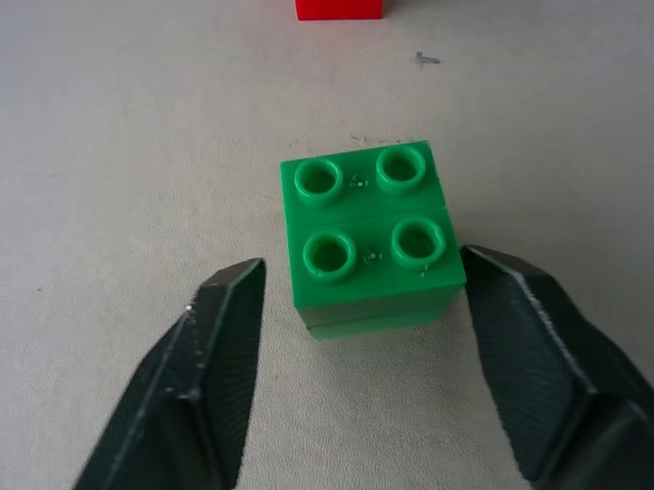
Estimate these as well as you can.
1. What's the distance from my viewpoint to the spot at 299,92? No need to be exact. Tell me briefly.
14 centimeters, roughly.
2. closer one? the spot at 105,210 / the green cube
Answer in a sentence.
I'd say the green cube.
